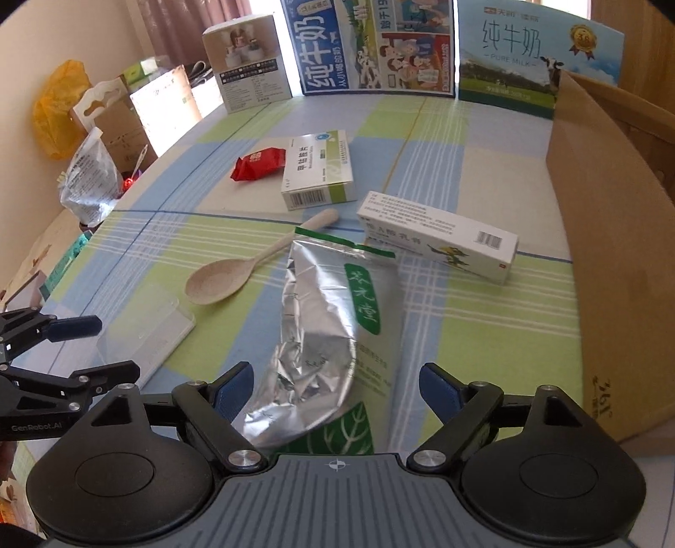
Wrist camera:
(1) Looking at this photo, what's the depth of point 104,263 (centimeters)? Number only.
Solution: 32.4
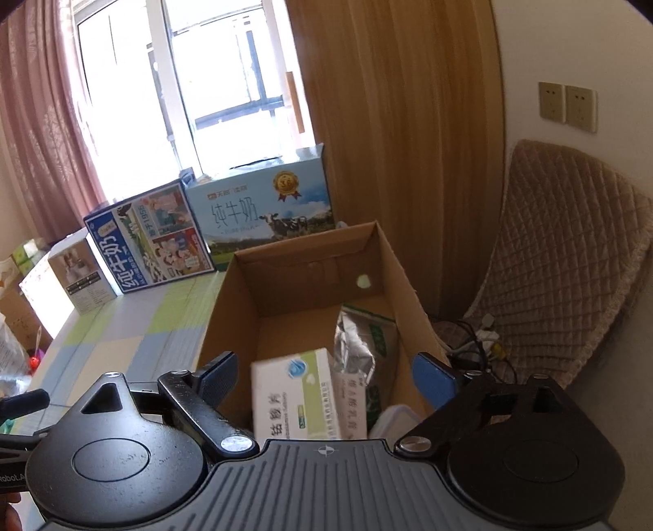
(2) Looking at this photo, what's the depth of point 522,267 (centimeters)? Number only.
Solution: 61.9
